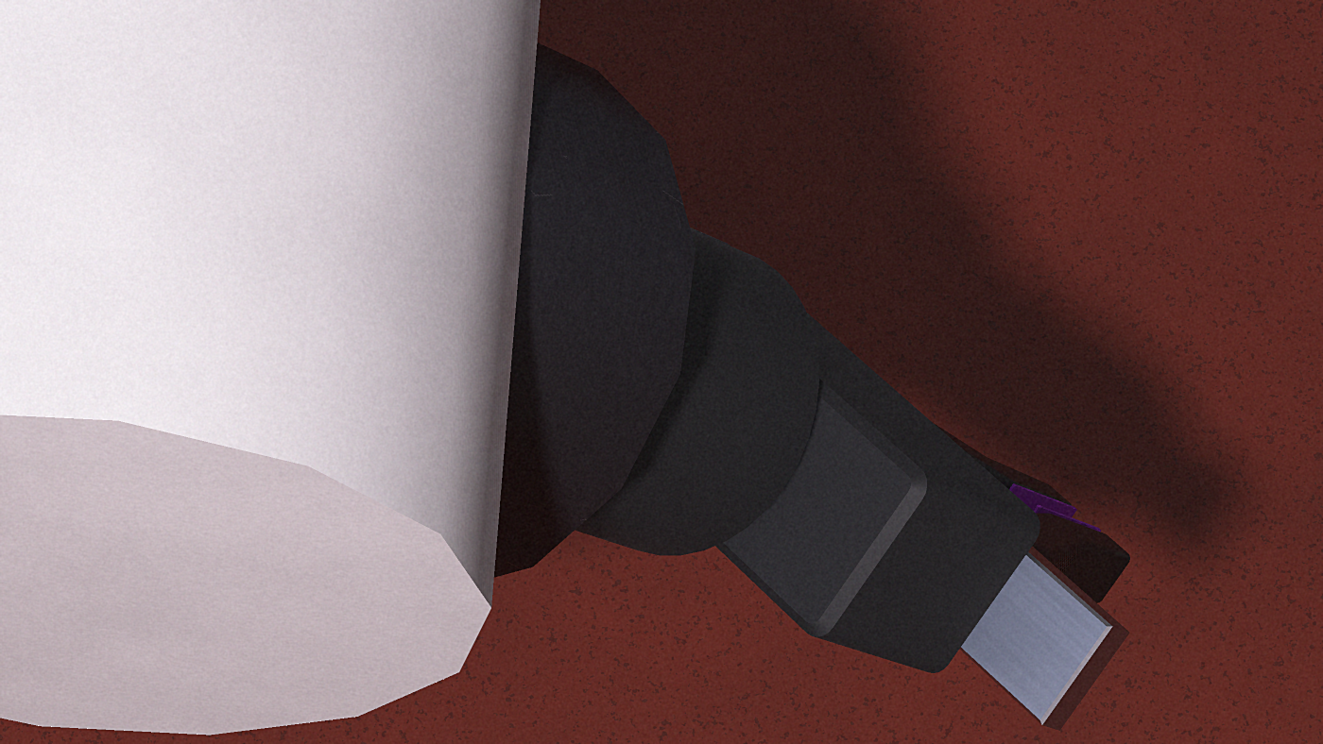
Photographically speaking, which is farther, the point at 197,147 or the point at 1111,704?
the point at 1111,704

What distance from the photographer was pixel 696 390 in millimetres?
600

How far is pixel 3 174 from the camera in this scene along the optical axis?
48.7 cm

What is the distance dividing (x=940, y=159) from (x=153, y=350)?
1.656 feet

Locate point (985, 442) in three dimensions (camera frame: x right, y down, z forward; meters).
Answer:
(0.071, 0.016, 0.936)

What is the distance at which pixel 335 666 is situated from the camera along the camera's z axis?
0.538 metres

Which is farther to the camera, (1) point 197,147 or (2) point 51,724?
(2) point 51,724

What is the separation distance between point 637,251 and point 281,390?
0.301 ft

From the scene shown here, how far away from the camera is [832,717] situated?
90.8cm

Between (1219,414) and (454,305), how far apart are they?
45.5cm

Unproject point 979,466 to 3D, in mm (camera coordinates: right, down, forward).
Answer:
(48, 14, 643)

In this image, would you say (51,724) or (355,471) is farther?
(51,724)

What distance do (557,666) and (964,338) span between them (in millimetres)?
120

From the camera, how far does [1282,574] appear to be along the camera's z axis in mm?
923

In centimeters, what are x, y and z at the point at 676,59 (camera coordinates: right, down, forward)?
(0.3, -7.2, 97.8)

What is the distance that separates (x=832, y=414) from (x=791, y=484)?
0.012 metres

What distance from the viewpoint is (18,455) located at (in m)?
0.484

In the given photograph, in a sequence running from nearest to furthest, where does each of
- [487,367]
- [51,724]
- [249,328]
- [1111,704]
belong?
[249,328], [487,367], [51,724], [1111,704]

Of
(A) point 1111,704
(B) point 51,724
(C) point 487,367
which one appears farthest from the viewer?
(A) point 1111,704

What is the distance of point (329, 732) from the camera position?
90.6 cm

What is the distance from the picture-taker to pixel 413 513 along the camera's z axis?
1.623 ft

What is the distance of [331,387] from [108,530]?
3.5 centimetres

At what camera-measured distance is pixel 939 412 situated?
93.9 centimetres
